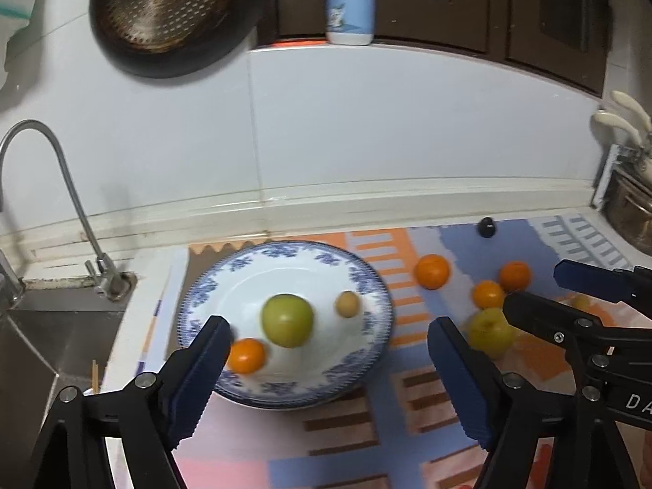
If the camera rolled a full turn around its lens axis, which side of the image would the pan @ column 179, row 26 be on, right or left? Left.
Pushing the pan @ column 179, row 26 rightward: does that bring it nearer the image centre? Yes.
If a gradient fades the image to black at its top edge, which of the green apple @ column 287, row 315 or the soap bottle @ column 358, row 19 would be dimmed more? The soap bottle.
